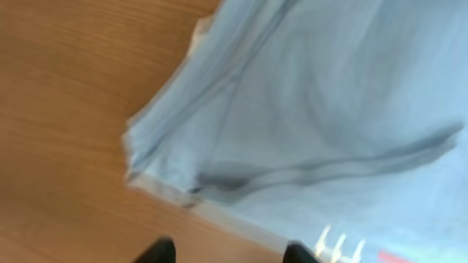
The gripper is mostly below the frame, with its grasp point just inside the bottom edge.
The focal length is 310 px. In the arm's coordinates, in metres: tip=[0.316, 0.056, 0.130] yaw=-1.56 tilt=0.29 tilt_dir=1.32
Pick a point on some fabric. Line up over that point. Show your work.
Fabric: pixel (341, 115)
Where the gripper would land: (285, 122)
Error right in the image ≈ 0.036 m
Error up in the image ≈ 0.009 m
Image right, in the arm's axes = (cos(yaw), sin(yaw)) = (cos(-1.56), sin(-1.56)) = (0.011, -1.000)
Image up, in the arm's axes = (-sin(yaw), cos(yaw)) = (1.000, 0.011)
Move = error right × image right + error up × image up = 0.036 × (0.011, -1.000) + 0.009 × (1.000, 0.011) = (0.009, -0.036) m
Target = tip + move = (0.316, 0.056) + (0.009, -0.036) = (0.325, 0.020) m
Distance to move = √(0.009² + (-0.036)²) = 0.037 m
Lined up before moving (within 0.02 m)? 0.037 ≥ 0.02, so no
